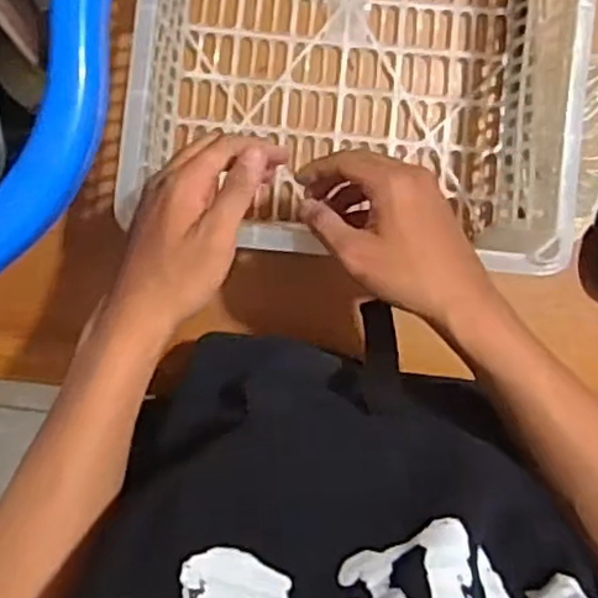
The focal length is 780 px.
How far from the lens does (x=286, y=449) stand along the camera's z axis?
0.419 m

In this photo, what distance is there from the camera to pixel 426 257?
47.2cm

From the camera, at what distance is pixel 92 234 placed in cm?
67.0

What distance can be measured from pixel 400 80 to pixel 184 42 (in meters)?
0.190

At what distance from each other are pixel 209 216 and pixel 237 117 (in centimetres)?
23.6

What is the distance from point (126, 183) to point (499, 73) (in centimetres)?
34.2

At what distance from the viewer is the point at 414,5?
0.654 metres

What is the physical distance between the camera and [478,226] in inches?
26.41

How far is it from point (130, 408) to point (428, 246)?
198mm

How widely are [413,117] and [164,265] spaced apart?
0.314 metres

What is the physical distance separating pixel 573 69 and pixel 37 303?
477 millimetres

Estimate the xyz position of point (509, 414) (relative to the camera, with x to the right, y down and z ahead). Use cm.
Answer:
(12.1, 6.3, 46.7)

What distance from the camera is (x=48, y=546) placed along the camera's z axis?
406mm

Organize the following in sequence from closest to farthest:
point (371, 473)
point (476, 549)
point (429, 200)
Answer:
point (476, 549) < point (371, 473) < point (429, 200)

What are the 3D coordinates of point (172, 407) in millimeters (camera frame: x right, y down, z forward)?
(-85, 69, 533)

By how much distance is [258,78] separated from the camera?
653 mm

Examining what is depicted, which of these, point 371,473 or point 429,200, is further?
point 429,200

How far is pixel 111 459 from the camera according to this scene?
436 millimetres

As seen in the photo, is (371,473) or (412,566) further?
(371,473)

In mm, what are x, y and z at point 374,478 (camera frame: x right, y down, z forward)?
(36, 83, 391)

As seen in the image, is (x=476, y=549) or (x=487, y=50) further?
(x=487, y=50)

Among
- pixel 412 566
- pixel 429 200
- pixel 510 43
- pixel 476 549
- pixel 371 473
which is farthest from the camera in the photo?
pixel 510 43

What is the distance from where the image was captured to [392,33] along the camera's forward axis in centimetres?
65.6
